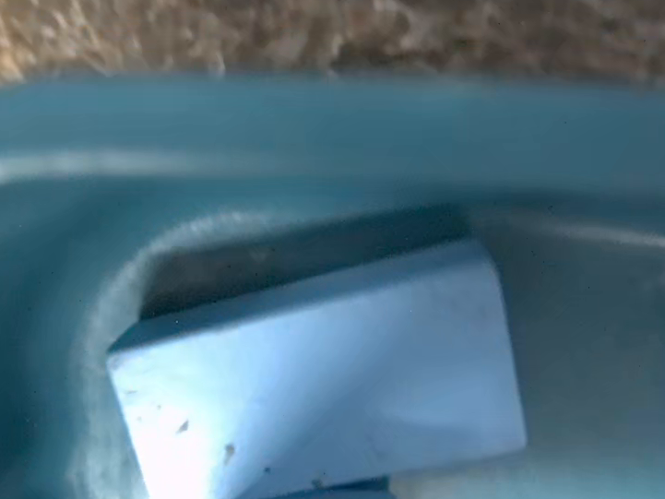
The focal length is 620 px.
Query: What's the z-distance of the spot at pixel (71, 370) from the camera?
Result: Around 10.6 centimeters.
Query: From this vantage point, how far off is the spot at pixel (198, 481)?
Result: Around 9.4 centimeters.
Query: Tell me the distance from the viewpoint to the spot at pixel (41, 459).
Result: Around 10.4 centimeters.
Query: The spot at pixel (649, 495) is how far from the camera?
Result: Around 11.1 centimeters.
